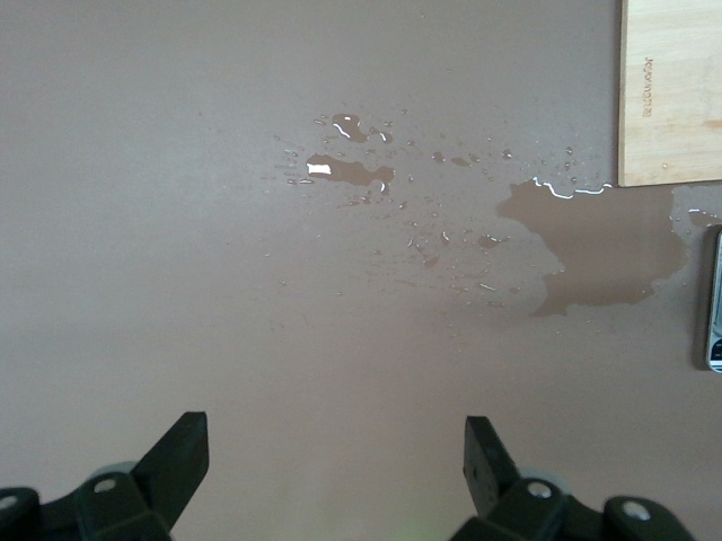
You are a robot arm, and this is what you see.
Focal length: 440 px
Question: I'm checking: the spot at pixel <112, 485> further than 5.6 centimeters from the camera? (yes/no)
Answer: Yes

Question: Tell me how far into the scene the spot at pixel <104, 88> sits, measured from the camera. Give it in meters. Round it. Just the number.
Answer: 0.58

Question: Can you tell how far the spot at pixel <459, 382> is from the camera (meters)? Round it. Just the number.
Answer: 0.63

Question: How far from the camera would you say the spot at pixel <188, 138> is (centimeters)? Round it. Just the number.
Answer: 59

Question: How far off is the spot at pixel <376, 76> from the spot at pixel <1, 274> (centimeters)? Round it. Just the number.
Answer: 61

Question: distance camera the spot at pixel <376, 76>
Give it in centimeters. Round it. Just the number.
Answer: 56

